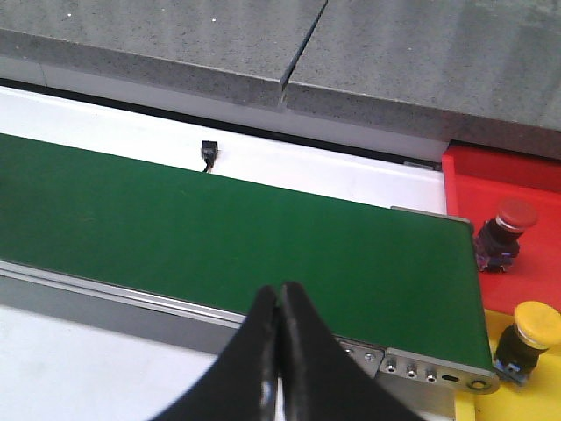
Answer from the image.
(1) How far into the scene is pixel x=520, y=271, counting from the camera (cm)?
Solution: 46.2 centimetres.
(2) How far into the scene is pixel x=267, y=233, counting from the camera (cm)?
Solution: 38.4 centimetres.
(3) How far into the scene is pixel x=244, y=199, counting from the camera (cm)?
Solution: 41.3 centimetres.
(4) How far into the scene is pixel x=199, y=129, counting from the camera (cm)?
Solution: 61.4 centimetres.
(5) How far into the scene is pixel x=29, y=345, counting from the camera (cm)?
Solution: 36.6 centimetres.
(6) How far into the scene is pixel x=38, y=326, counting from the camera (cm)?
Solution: 37.9 centimetres.
